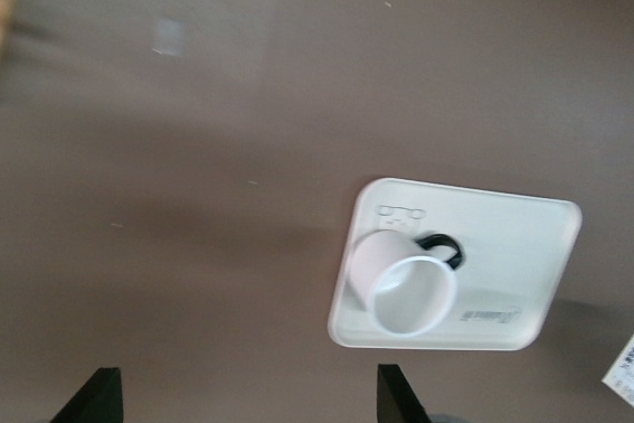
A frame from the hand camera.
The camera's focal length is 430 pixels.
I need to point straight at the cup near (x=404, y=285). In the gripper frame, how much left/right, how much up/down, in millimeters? 162 mm to the right and 60 mm down
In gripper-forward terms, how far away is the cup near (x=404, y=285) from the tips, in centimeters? 36.1 cm
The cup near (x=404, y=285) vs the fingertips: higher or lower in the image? higher
